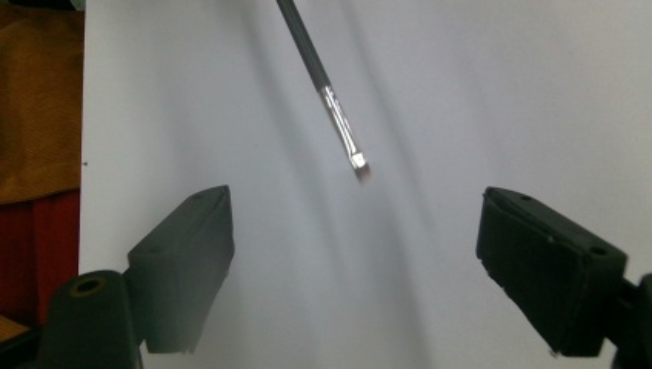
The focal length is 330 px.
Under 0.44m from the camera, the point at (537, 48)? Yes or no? yes
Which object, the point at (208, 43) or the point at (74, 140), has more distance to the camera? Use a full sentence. Between the point at (208, 43) and the point at (74, 140), the object deeper in the scene is the point at (74, 140).
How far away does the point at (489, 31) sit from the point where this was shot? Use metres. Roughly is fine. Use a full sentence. The distance from the camera to the point at (489, 31) is 0.19m.
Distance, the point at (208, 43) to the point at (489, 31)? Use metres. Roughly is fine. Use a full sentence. Between the point at (208, 43) and the point at (489, 31), the distance is 0.16m.
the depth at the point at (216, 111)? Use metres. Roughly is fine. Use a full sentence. The point at (216, 111) sits 0.18m from the camera.
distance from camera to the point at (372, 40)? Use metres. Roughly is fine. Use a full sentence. The camera is separated from the point at (372, 40) by 0.19m.
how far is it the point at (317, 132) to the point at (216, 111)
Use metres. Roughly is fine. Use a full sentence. The point at (317, 132) and the point at (216, 111) sit about 0.06m from each other.
